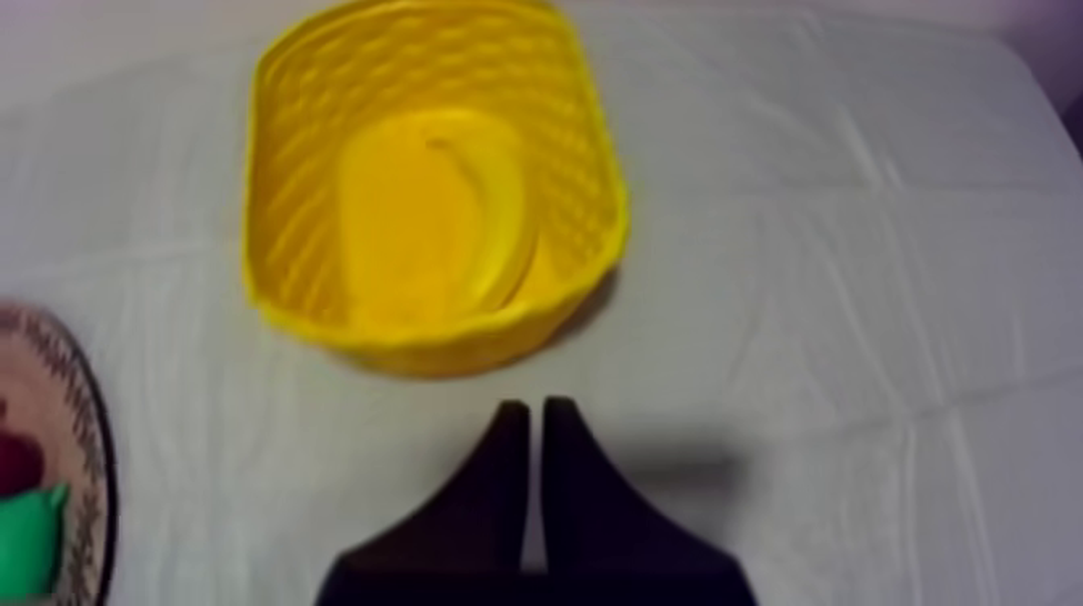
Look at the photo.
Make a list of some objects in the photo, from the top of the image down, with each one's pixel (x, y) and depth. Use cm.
yellow basket: [342, 70], 35.3 cm
patterned plate: [50, 394], 31.5 cm

